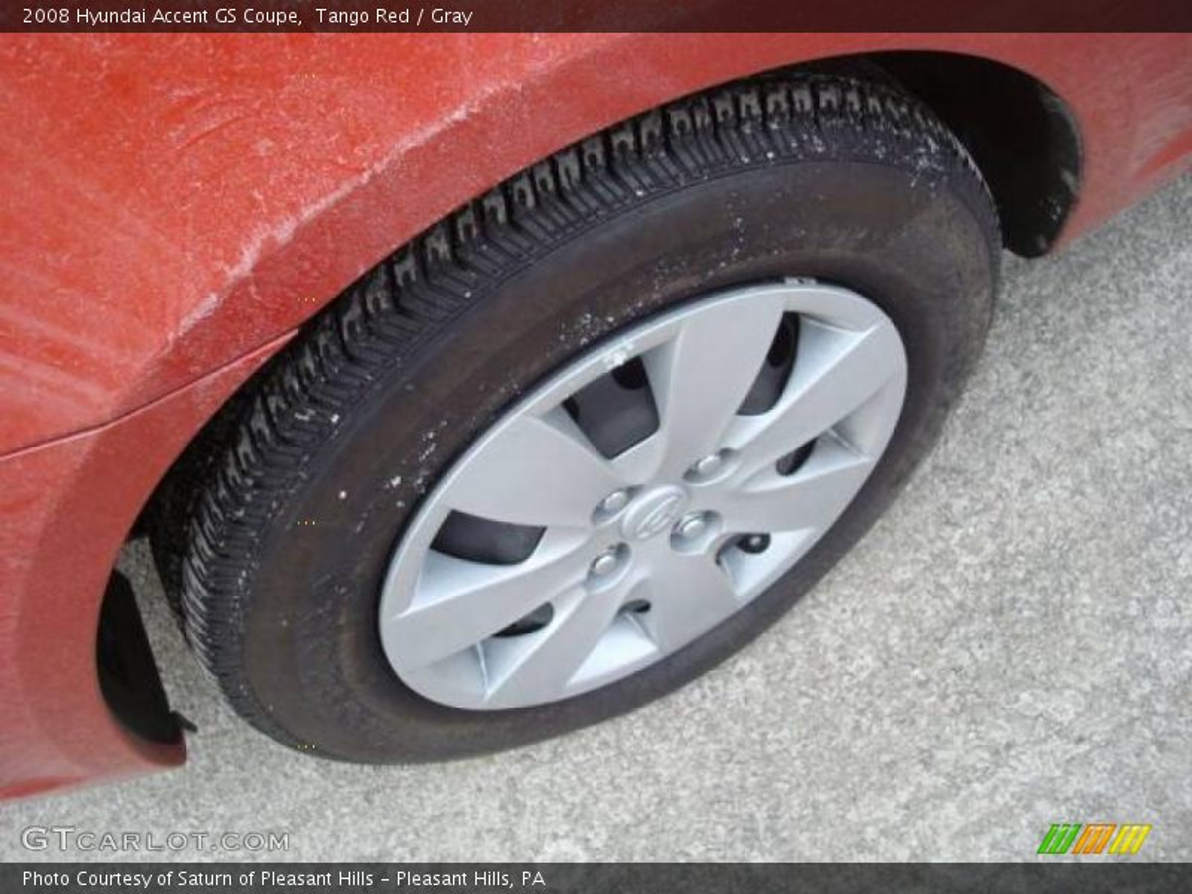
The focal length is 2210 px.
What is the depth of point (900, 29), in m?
1.248
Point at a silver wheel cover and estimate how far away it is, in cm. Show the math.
Position in the image: (644, 499)
Edge pixels: (398, 674), (890, 325)
Apparent span = sqrt((890 - 398)**2 + (674 - 325)**2) = 603 px
True span ~ 39.4 cm
Distance = focal length * true span / apparent span = 2210 * 39.4 / 603 = 144.4 cm
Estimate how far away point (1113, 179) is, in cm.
148.9
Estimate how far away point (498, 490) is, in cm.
134.4
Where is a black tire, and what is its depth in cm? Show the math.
Position in the image: (507, 331)
Edge pixels: (185, 629), (936, 122)
Apparent span = sqrt((936 - 185)**2 + (629 - 122)**2) = 906 px
True span ~ 53.1 cm
Distance = focal length * true span / apparent span = 2210 * 53.1 / 906 = 129.5 cm
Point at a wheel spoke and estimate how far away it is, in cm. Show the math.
Position in the image: (482, 598)
Edge pixels: (394, 636), (584, 552)
Apparent span = sqrt((584 - 394)**2 + (636 - 552)**2) = 208 px
True span ~ 13.6 cm
Distance = focal length * true span / apparent span = 2210 * 13.6 / 208 = 144.5 cm
